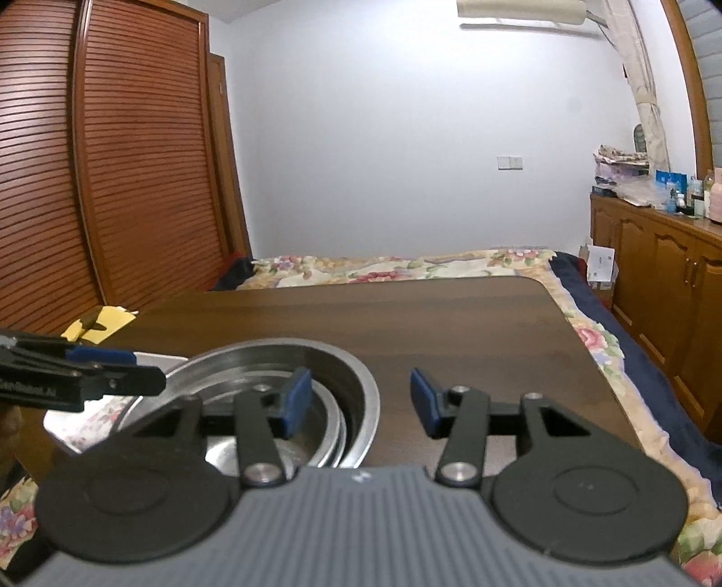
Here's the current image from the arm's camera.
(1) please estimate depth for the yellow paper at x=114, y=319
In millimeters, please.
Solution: 707mm
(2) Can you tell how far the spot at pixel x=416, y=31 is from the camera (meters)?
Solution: 1.598m
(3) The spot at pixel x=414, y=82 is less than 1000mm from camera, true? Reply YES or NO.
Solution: NO
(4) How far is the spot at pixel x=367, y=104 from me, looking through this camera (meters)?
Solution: 1.867m
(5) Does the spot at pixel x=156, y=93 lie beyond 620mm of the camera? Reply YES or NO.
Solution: YES
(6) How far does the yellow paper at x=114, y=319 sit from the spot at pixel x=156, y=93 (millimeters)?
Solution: 877mm
